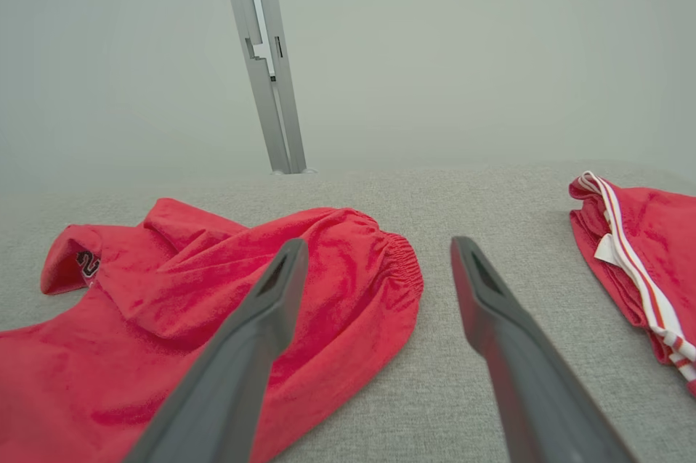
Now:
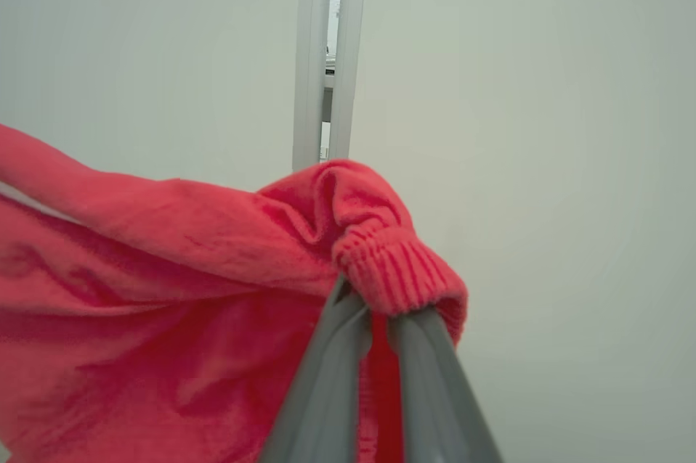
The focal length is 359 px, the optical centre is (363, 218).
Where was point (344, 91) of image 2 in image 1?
out of view
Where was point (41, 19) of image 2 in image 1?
out of view
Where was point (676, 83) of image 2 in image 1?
out of view
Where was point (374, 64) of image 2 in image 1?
out of view
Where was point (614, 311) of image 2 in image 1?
[517, 13]
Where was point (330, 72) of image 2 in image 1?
out of view
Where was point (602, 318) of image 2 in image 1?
[510, 23]
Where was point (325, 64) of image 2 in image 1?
out of view
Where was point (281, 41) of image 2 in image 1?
out of view
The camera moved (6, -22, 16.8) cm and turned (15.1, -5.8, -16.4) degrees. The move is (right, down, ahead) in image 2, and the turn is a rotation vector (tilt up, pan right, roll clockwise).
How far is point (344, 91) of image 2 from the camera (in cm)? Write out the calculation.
Match in image 1: out of view, so can't triangulate
Depth by eye: about 48.5 cm
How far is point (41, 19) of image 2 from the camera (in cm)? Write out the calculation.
Match in image 1: out of view, so can't triangulate
Depth by eye: about 56.0 cm
